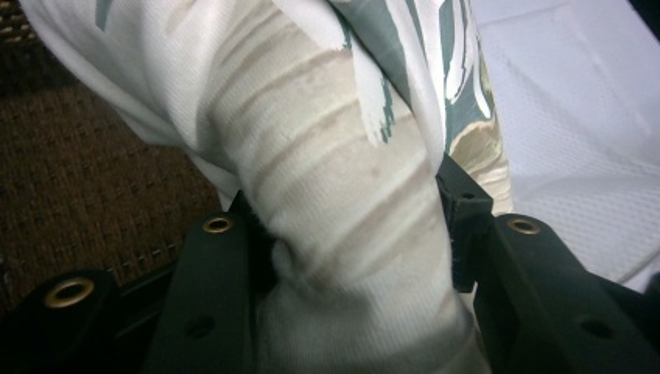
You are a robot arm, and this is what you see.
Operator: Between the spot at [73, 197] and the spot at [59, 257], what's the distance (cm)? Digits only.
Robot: 4.3
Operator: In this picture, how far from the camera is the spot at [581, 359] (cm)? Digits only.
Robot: 4.5
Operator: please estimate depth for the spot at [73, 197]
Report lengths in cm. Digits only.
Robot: 24.0
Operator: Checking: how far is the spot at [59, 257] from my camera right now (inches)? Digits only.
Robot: 8.9
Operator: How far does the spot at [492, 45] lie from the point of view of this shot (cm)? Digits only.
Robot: 39.5
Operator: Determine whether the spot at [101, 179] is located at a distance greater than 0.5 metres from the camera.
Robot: no
